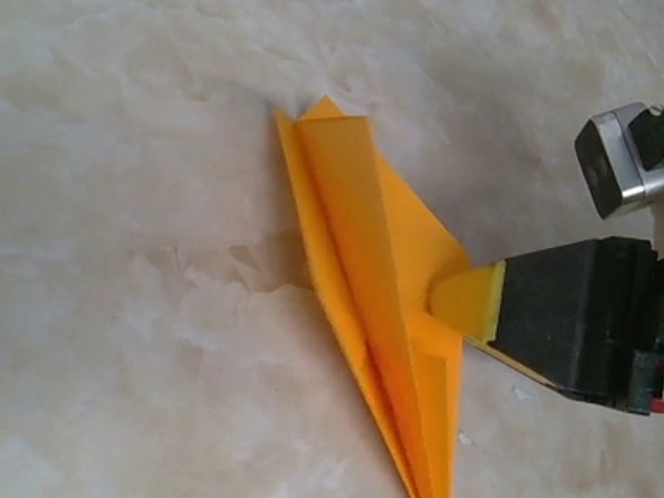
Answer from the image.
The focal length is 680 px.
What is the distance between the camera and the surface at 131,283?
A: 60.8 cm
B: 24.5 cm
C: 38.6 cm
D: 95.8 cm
B: 24.5 cm
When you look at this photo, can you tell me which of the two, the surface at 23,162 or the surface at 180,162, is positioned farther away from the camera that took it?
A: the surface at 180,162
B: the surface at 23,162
A: the surface at 180,162
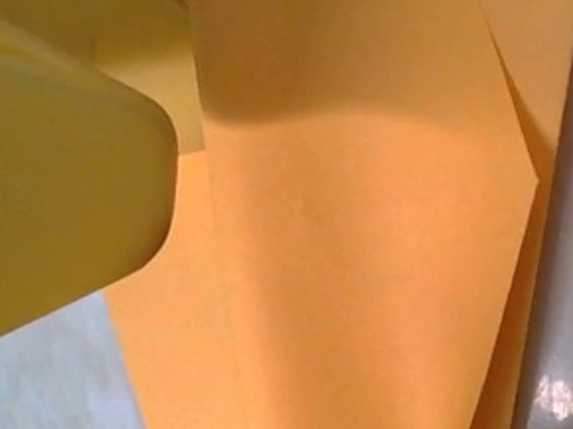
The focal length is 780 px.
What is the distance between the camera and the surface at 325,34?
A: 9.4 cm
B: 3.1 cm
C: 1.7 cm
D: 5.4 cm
A: 9.4 cm
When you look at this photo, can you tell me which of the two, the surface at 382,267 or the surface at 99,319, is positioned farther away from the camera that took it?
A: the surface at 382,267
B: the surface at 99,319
B: the surface at 99,319
